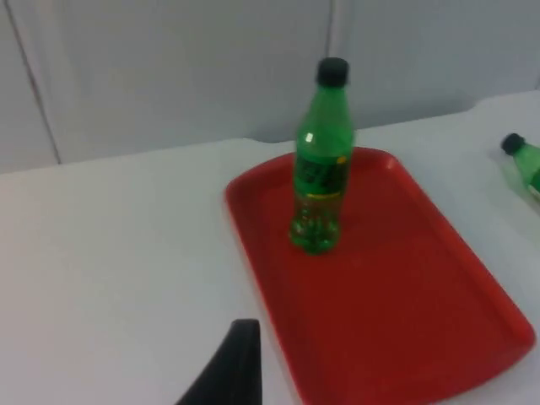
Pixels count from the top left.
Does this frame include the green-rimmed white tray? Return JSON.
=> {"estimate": false}
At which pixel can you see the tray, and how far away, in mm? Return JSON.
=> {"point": [421, 305], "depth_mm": 570}
